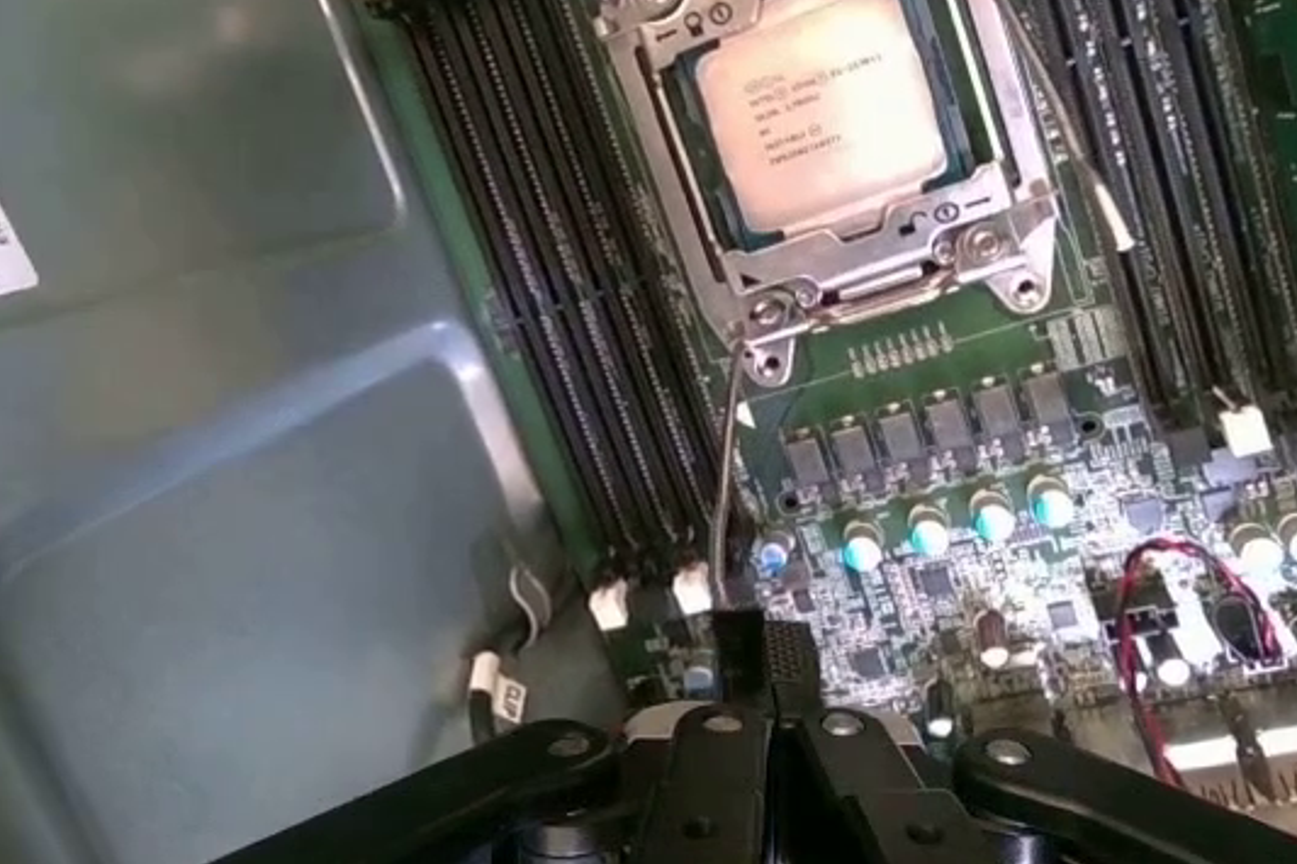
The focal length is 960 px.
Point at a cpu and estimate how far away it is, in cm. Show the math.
Position in the image: (843, 105)
Edges: (719, 152), (927, 74)
Size in pixels = √((927 − 719)² + (152 − 74)²) = 222 px
Real size ≈ 4.3 cm
Depth = focal length × real size ÷ size in pixels = 960 × 4.3 ÷ 222 = 18.6 cm
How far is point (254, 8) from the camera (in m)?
0.183
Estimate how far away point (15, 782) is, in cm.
10.5
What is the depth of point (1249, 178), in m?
0.178
